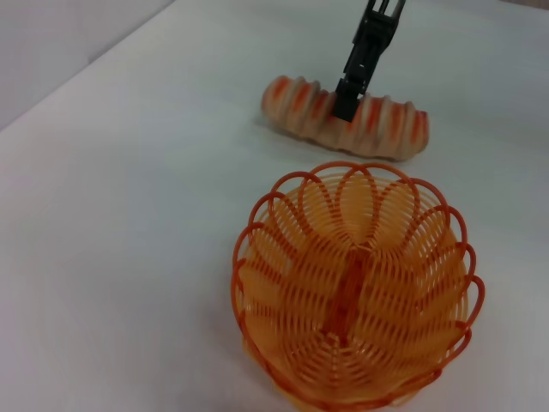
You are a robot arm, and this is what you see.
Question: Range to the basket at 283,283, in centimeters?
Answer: 30.5 cm from the camera.

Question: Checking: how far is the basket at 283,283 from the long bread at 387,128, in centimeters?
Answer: About 16.4 cm, straight-line.

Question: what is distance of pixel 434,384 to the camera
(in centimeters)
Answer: Somewhere near 28.4 cm.

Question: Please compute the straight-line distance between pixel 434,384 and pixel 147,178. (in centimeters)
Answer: Roughly 24.3 cm in a straight line.

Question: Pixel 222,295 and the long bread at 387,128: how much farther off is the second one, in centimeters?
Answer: About 8.0 cm further away.

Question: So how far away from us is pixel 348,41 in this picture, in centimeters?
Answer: I'd say 58.0 cm.

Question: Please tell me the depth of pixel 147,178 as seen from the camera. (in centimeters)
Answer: Roughly 39.6 cm.

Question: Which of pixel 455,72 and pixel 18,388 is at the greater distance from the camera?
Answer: Pixel 455,72.

